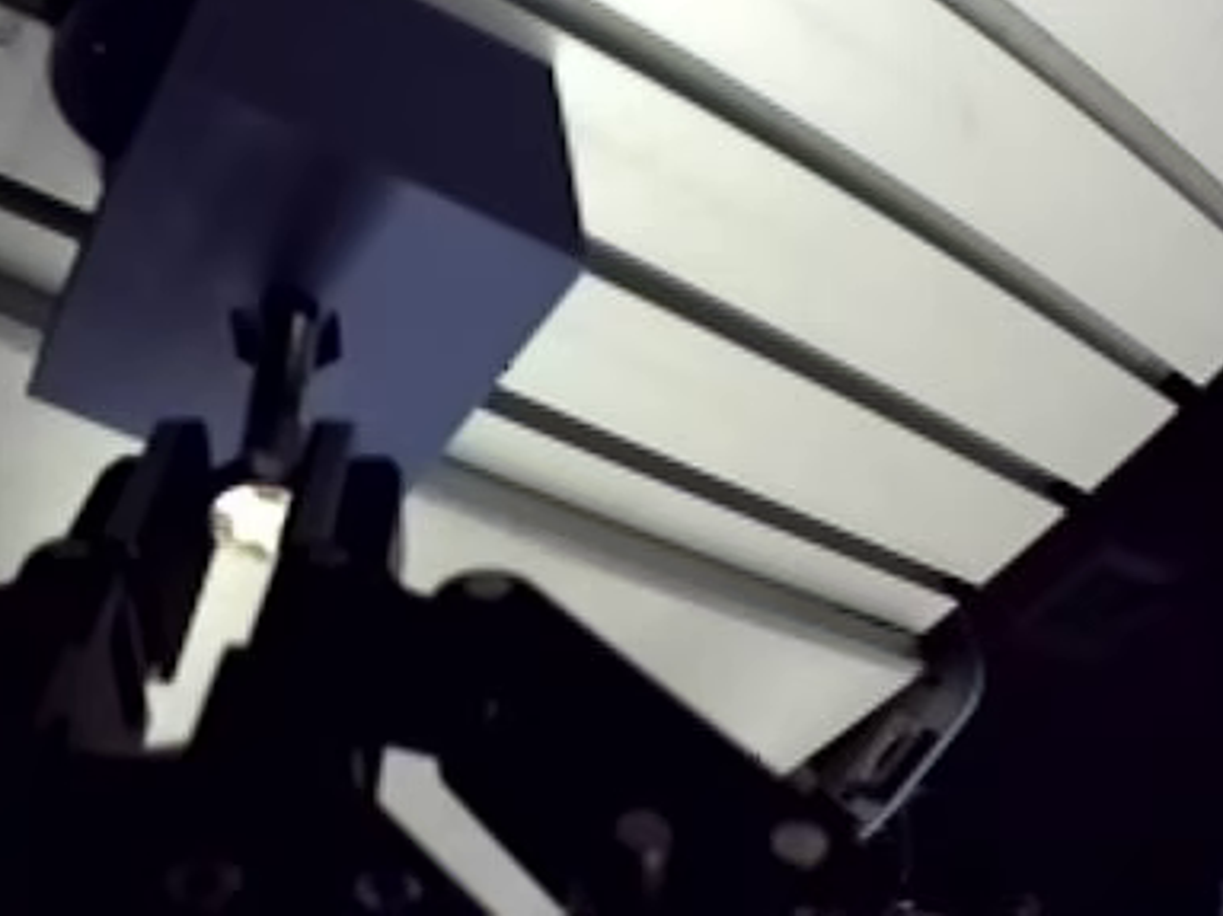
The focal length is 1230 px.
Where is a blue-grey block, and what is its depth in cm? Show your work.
Pixel: (327, 129)
Endpoints: (108, 166), (579, 235)
Size in the image = √((579 - 108)² + (235 - 166)²) = 476 px
True size ≈ 7.7 cm
Distance from the camera = focal length × true size / size in the image = 1230 × 7.7 / 476 = 19.9 cm
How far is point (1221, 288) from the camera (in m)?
0.29
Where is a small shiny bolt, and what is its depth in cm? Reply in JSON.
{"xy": [796, 837], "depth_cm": 9.3}
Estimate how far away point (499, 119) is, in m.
0.22
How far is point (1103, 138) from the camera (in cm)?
26.4
